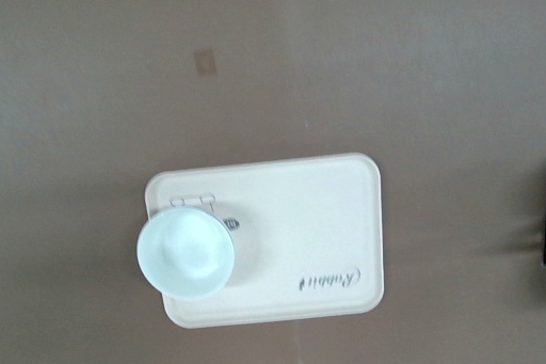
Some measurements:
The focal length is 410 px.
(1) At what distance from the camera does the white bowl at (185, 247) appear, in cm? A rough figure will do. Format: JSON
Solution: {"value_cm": 55}
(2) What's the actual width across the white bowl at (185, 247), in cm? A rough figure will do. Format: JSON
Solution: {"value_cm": 12}
